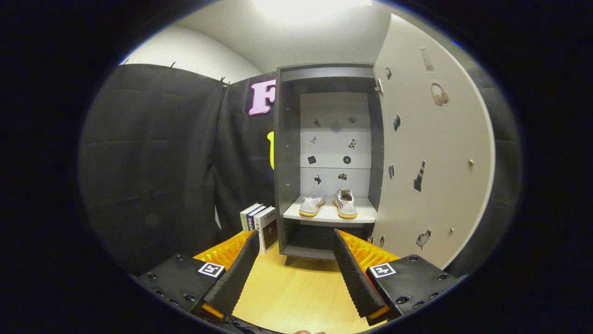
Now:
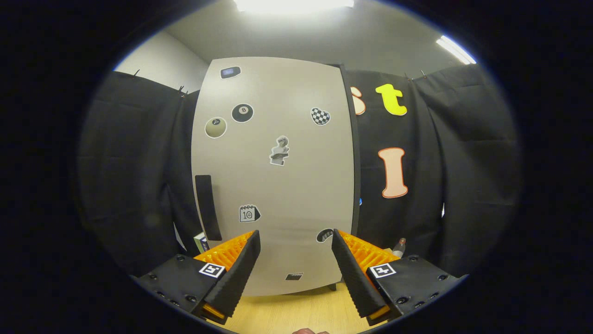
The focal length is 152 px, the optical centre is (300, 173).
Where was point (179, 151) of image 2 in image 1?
[226, 135]
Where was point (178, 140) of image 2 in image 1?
[225, 125]
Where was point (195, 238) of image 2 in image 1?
[241, 213]
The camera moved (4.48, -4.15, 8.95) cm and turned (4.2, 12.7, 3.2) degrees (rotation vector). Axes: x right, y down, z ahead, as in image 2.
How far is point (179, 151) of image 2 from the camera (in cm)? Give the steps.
Same point in image 1: (226, 135)
Lens distortion: too large to triangulate
Depth ≈ 71.5 cm
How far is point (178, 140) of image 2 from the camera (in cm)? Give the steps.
Same point in image 1: (225, 125)
Lens distortion: too large to triangulate
Depth ≈ 71.3 cm
